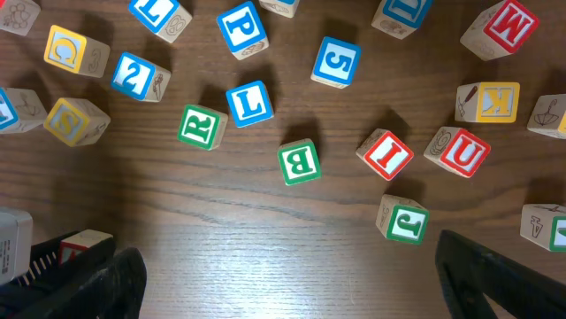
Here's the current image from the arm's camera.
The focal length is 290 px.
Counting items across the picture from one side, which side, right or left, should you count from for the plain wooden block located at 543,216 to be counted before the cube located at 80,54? Right
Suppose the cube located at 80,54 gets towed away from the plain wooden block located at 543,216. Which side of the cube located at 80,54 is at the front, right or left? Left
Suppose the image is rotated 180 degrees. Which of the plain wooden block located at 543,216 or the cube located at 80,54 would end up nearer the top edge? The plain wooden block
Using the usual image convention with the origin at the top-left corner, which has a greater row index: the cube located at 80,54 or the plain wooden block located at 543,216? The plain wooden block
